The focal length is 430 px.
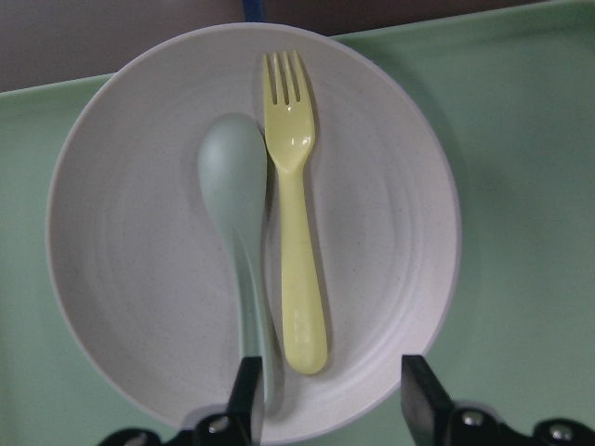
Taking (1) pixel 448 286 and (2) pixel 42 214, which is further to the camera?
(2) pixel 42 214

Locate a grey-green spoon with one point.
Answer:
[234, 200]

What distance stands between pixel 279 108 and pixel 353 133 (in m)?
0.039

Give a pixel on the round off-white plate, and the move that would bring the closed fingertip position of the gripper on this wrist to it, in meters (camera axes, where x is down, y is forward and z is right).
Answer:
[120, 279], offset (-0.028, 0.073, -0.109)

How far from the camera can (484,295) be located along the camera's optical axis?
0.220 metres

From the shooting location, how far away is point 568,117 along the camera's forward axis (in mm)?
214

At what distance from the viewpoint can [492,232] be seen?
219mm

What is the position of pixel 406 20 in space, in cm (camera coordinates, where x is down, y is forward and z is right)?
(-10.4, 22.1, 5.5)

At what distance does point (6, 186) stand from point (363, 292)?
0.209 meters

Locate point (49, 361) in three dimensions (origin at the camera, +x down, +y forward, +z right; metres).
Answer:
(0.079, 0.247, -0.143)

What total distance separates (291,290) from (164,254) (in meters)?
0.073

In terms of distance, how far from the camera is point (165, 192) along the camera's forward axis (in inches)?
9.10

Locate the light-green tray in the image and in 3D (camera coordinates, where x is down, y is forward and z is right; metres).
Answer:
(521, 139), at (-0.043, 0.216, 0.112)

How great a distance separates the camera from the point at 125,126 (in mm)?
221

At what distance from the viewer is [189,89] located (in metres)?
0.220

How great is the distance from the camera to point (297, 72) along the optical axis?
21.2 centimetres

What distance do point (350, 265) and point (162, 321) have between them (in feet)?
0.351

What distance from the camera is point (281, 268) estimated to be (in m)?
0.226

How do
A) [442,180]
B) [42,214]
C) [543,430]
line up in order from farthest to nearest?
[42,214] → [442,180] → [543,430]

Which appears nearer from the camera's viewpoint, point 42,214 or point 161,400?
point 161,400
